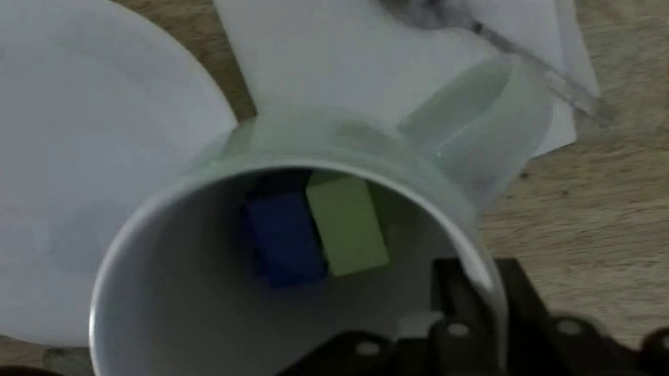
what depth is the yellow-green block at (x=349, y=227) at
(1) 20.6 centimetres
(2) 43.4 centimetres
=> 1
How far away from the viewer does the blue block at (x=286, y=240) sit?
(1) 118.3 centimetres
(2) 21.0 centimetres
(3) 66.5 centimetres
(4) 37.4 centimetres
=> 2
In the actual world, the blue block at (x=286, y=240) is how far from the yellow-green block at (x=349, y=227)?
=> 2.1 centimetres
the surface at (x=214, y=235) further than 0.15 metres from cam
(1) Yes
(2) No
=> 1
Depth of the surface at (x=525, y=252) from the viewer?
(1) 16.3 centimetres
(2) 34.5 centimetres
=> 2
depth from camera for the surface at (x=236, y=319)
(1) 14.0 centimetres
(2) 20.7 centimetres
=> 2
